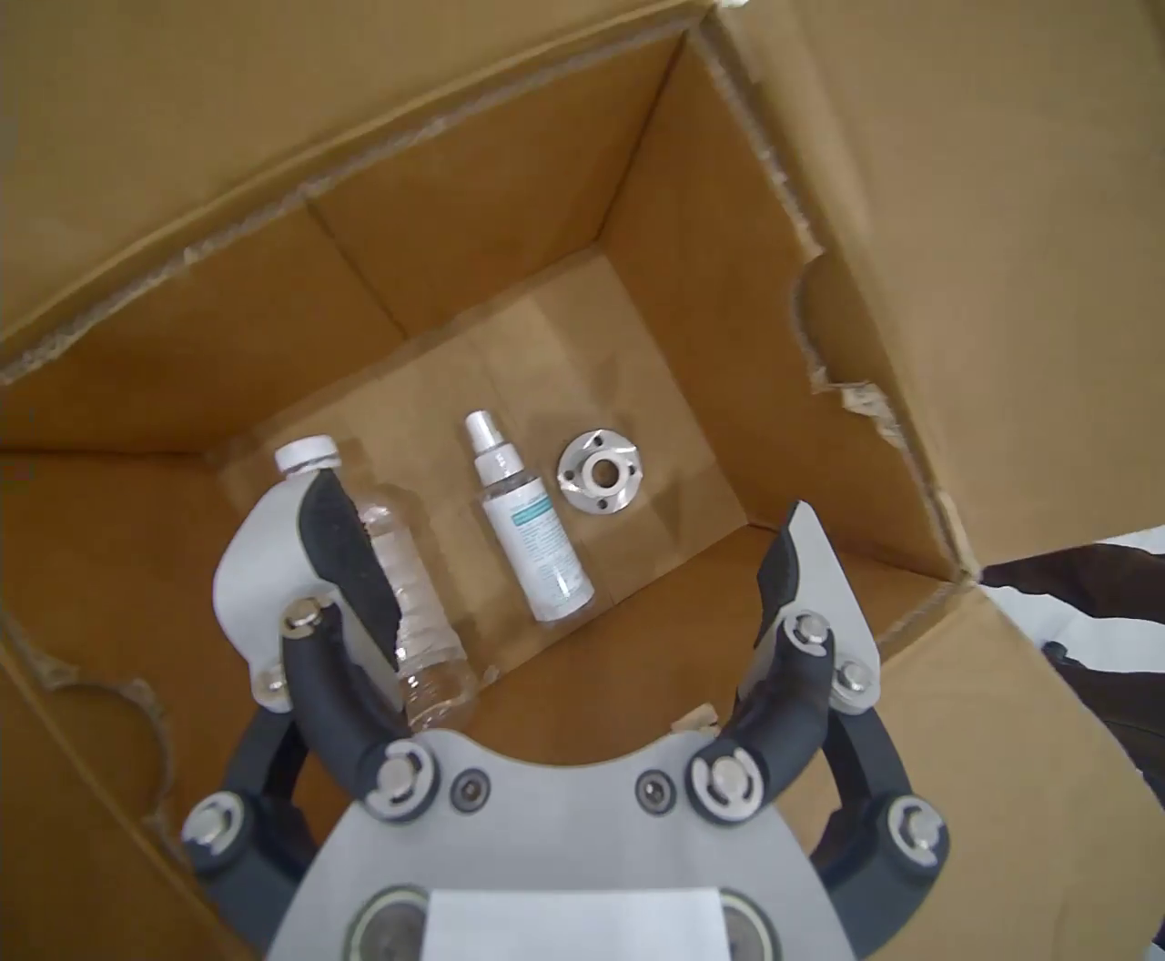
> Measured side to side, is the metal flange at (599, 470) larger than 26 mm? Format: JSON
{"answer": true}
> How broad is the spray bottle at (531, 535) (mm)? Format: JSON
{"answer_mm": 38}
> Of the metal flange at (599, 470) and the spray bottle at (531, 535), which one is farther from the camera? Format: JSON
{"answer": "metal flange"}
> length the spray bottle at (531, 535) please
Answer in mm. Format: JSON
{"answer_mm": 134}
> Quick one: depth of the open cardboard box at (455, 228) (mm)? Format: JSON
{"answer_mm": 185}
